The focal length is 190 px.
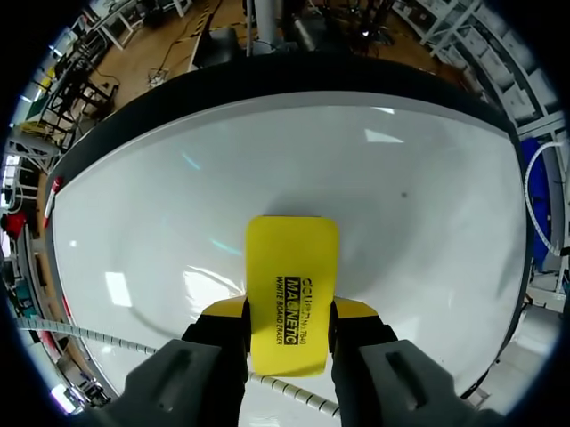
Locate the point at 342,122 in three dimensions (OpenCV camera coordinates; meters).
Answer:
(0.040, -0.073, 0.126)

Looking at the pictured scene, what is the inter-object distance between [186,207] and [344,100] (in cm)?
14.7

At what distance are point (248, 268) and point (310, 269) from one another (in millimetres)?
31

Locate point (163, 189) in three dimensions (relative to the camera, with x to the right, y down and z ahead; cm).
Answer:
(-9.9, -2.2, 12.2)

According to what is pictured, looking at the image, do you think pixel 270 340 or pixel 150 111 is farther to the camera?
pixel 150 111

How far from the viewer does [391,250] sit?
124 mm

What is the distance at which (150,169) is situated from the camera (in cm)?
12.2

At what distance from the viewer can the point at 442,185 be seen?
0.416 feet

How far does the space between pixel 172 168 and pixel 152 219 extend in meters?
0.043

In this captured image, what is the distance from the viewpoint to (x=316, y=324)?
0.088m

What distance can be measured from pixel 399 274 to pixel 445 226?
0.066 metres

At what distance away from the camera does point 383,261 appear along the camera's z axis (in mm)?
124

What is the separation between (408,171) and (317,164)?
7.6cm

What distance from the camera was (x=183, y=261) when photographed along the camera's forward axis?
4.76 inches

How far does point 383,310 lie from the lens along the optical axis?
4.85 inches

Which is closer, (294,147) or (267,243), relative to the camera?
(267,243)

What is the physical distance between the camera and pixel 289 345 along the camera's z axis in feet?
0.287

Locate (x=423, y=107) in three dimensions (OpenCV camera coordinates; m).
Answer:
(0.135, -0.112, 0.129)

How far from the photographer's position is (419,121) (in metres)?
0.128

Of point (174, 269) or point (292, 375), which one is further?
point (174, 269)

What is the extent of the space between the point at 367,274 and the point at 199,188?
135mm
